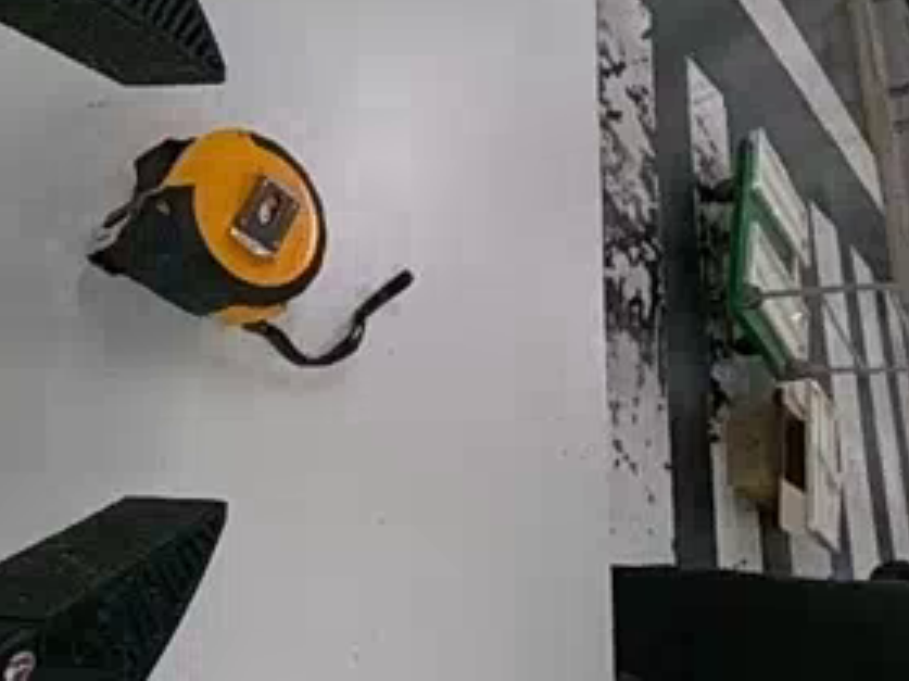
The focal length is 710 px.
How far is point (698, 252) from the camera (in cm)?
274.2
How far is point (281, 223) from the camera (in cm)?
29.0
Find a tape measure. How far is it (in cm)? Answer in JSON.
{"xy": [213, 236], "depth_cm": 26.7}
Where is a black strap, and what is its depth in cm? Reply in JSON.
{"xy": [402, 281], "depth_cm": 37.3}
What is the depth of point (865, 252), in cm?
528.7
